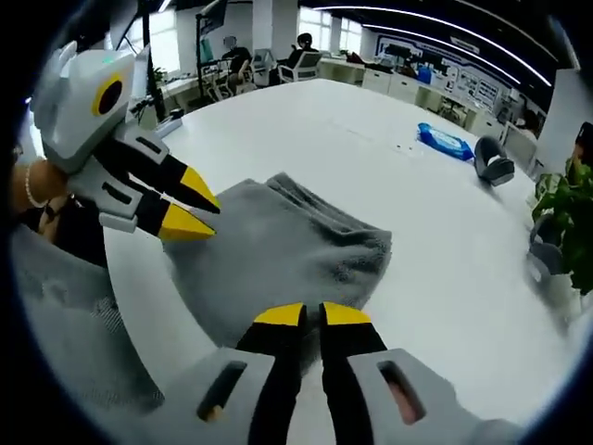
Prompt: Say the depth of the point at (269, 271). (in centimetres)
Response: 18.7 cm

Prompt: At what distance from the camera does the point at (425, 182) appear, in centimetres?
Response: 32.0 cm

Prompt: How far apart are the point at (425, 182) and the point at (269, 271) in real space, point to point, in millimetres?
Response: 318 mm

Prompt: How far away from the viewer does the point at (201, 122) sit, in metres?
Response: 0.488 m

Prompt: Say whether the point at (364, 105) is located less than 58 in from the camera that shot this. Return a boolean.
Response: true

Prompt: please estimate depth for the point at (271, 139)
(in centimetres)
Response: 39.2 cm

